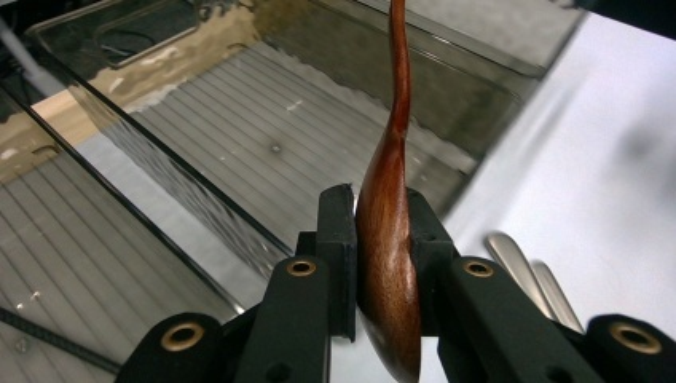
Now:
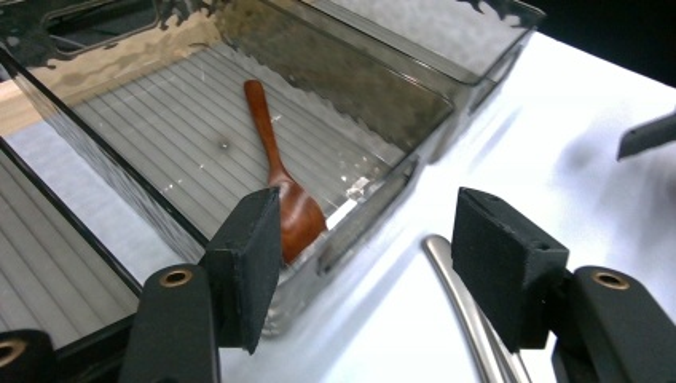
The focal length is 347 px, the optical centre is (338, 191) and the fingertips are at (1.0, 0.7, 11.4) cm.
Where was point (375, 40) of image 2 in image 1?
[420, 30]
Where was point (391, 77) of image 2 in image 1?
[446, 71]
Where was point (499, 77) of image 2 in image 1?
[549, 63]
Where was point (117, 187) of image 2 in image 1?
[180, 196]
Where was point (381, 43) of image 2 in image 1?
[428, 34]
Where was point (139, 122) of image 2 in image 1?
[188, 127]
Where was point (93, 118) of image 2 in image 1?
[144, 127]
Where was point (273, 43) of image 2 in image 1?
[316, 41]
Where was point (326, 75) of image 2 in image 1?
[372, 72]
